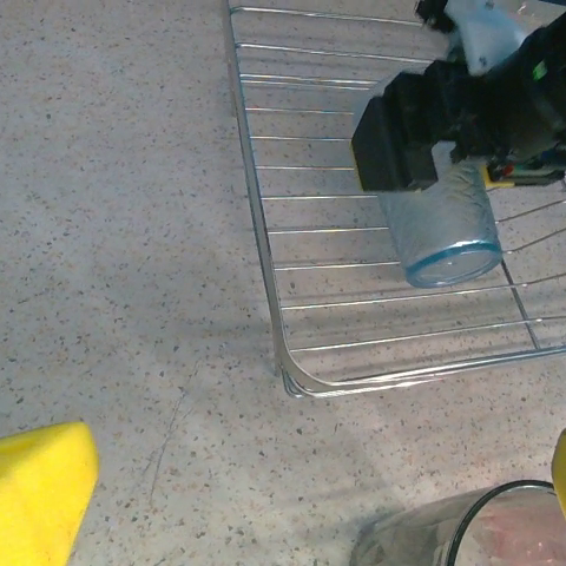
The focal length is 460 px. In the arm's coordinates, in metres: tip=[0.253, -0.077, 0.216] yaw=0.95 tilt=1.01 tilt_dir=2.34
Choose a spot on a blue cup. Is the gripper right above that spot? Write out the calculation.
Blue cup: at (443, 230)
Spot straight below the gripper: (227, 505)
Offset right in the image ~ 0.101 m
Offset up in the image ~ 0.142 m
Image right, in the arm's axes = (cos(yaw), sin(yaw)) = (cos(0.95), sin(0.95)) = (0.582, 0.813)
Image up, in the arm's axes = (-sin(yaw), cos(yaw)) = (-0.813, 0.582)
Move = offset right * image right + offset up * image up = 0.101 * (0.582, 0.813) + 0.142 * (-0.813, 0.582) = (-0.057, 0.165) m
Goal = tip + move = (0.253, -0.077) + (-0.057, 0.165) = (0.196, 0.088) m
Distance to move = sqrt((-0.057)**2 + 0.165**2) = 0.175 m
Lined up (within 0.02 m)? 0.175 >= 0.02, so no
